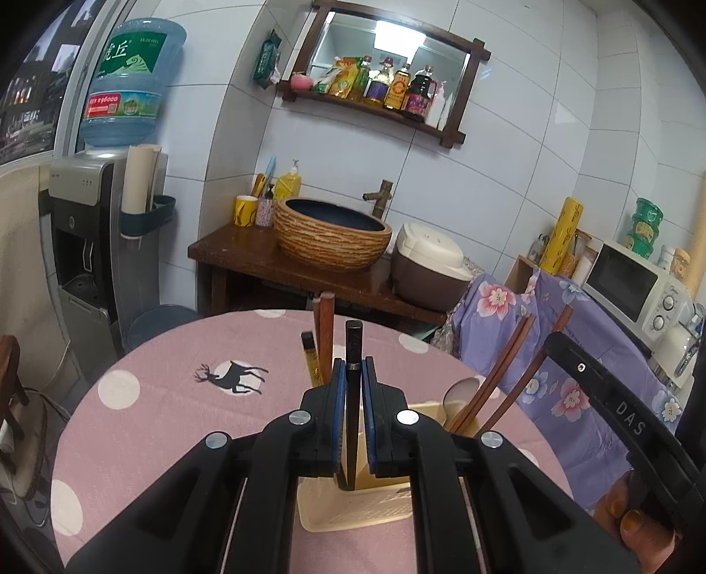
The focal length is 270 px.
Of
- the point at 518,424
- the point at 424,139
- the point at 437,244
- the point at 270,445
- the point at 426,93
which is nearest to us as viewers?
the point at 270,445

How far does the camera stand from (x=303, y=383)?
39.0cm

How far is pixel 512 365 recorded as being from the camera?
728mm

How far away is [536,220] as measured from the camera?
1067mm

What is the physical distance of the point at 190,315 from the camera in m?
0.802

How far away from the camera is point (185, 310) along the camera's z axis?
0.809m

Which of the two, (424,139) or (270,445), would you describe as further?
(424,139)

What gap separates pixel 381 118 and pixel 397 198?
1.144 feet

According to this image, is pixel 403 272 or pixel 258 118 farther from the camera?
pixel 258 118

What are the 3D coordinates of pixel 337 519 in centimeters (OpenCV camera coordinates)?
(-1.4, 19.6, 17.9)

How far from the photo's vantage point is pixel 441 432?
0.070 metres

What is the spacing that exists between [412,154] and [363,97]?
1.009 ft

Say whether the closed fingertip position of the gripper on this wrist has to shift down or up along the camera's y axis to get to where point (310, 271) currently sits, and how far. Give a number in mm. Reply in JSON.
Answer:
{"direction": "up", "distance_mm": 105}

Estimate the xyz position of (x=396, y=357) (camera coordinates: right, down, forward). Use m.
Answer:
(0.083, 0.119, 0.515)

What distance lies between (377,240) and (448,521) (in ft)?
2.449

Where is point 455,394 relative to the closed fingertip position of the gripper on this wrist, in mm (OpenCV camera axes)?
(86, 48, 78)

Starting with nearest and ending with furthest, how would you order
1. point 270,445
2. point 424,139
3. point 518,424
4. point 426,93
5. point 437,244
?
point 270,445 < point 518,424 < point 437,244 < point 426,93 < point 424,139

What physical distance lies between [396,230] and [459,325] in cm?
52.8

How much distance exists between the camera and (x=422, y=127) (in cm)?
85.8

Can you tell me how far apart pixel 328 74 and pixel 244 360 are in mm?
991

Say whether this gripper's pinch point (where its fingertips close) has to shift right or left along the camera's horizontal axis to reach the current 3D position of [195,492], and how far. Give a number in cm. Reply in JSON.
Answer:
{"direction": "left", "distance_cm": 3.8}

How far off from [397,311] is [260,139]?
854mm

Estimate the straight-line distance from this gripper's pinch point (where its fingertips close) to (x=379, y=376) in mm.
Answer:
345

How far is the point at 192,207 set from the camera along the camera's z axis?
26.69 inches

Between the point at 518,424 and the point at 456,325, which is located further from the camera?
the point at 456,325

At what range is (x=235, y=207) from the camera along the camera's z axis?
2.933 feet

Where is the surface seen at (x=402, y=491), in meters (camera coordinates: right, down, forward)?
(0.033, 0.132, 0.147)
